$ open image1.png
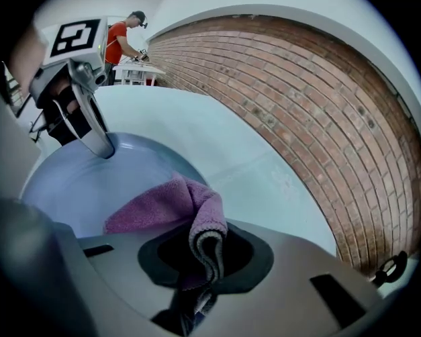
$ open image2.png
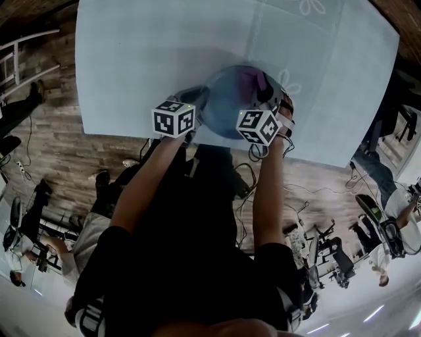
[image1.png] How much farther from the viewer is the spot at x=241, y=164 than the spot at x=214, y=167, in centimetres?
4.7 cm
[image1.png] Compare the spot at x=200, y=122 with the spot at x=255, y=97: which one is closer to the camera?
the spot at x=200, y=122
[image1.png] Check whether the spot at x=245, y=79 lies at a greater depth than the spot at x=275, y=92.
yep
